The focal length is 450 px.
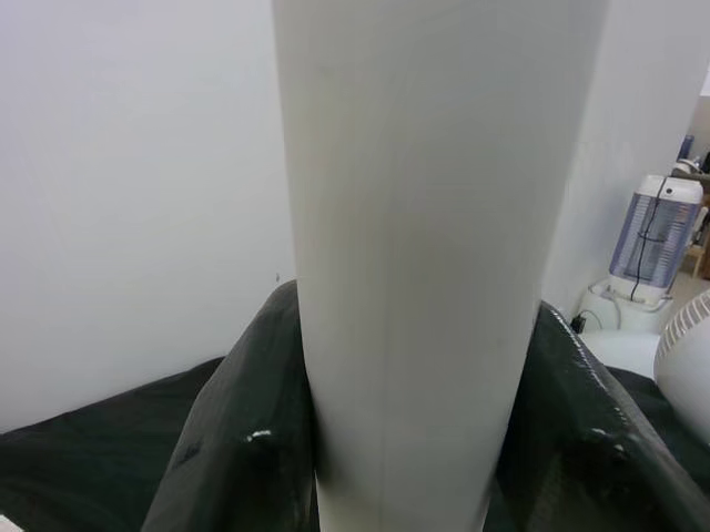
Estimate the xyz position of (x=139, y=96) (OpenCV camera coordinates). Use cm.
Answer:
(-20.6, -15.7, 42.0)

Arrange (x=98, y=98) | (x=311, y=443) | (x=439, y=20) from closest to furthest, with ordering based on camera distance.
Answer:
1. (x=439, y=20)
2. (x=311, y=443)
3. (x=98, y=98)

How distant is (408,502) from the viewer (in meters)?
0.066

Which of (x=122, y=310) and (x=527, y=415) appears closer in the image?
(x=527, y=415)

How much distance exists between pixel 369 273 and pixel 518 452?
0.120ft

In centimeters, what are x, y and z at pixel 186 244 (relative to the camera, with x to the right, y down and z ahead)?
(-18.6, -2.2, 48.7)

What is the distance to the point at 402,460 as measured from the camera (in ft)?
0.206

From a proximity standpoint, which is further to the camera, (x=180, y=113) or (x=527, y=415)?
(x=180, y=113)

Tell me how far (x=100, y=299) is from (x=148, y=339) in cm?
7.0

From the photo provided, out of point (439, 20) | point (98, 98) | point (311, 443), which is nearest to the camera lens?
point (439, 20)

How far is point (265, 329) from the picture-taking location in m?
0.068

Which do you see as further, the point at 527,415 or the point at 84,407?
the point at 84,407

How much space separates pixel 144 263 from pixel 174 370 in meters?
0.138

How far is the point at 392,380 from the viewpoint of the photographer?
5.7 cm

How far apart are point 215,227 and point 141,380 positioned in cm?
18.8

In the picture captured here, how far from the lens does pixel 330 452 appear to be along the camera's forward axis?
0.221 ft

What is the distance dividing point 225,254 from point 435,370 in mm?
495

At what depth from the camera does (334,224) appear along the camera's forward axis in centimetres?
5.5

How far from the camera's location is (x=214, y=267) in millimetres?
518

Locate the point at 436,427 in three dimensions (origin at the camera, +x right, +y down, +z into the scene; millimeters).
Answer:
(10, 22, 60)

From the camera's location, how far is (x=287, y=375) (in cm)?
6.1

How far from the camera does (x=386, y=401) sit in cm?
5.9
